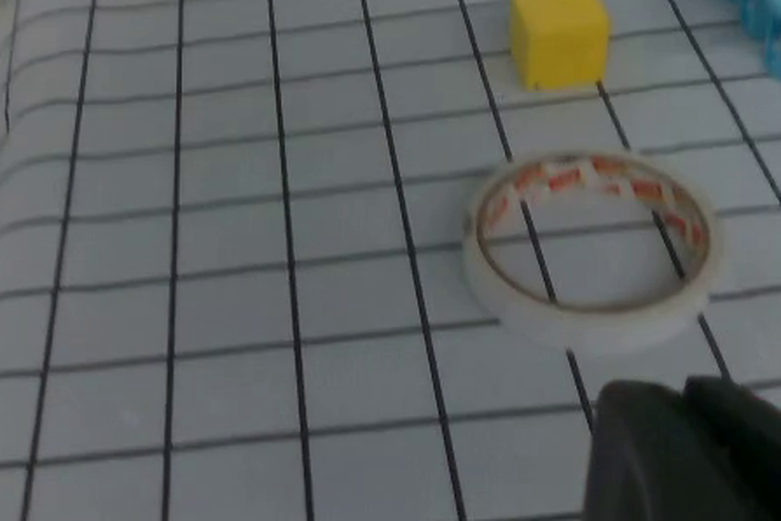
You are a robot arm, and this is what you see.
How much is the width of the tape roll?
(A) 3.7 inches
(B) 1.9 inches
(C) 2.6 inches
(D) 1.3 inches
(A) 3.7 inches
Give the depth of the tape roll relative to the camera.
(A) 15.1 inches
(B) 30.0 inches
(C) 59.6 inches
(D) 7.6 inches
(A) 15.1 inches
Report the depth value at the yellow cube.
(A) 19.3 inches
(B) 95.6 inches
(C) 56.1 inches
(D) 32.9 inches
(A) 19.3 inches
